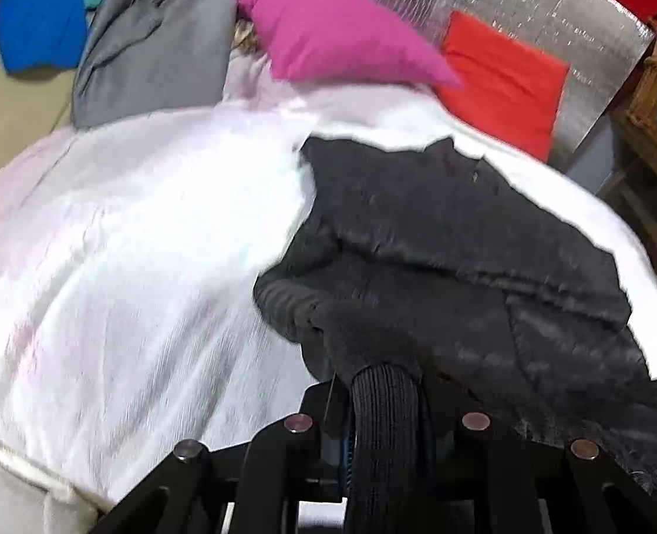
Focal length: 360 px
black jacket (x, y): 468,233
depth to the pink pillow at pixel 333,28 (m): 0.468
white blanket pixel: 104,233
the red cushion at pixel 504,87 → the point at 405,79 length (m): 0.418
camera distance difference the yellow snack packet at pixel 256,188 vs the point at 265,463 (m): Not in the image.
